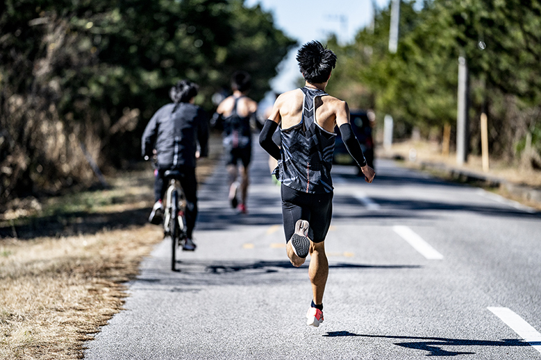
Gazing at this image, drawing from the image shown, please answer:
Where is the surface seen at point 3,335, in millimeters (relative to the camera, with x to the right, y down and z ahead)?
(-1859, 1081, 8805)

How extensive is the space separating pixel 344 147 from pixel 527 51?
764cm

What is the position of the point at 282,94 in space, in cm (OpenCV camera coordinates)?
(9, -63, 927)

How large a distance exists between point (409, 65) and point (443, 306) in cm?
4461

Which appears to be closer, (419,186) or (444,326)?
(444,326)

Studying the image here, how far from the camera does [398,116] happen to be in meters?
66.8

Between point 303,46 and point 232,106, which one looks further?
point 232,106

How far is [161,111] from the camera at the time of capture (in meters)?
13.9

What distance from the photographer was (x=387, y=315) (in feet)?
33.8

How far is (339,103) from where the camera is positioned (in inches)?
350

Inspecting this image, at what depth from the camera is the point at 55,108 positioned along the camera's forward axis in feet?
94.1

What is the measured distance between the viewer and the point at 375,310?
10609 mm

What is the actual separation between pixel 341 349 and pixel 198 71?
41.7 metres

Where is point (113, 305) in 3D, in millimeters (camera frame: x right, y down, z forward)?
(-1332, 1067, 10750)

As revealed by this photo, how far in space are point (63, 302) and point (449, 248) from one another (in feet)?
22.7

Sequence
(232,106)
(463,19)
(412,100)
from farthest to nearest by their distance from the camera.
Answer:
(412,100) > (463,19) > (232,106)

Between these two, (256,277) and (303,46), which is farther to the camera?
(256,277)

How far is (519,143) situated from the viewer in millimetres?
34594

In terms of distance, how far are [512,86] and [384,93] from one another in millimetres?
34724

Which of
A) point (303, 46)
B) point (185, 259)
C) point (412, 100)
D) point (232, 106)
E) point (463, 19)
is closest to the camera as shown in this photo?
point (303, 46)

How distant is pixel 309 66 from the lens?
910cm

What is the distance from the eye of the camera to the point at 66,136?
30250 millimetres

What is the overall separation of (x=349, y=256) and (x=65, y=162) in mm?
16118
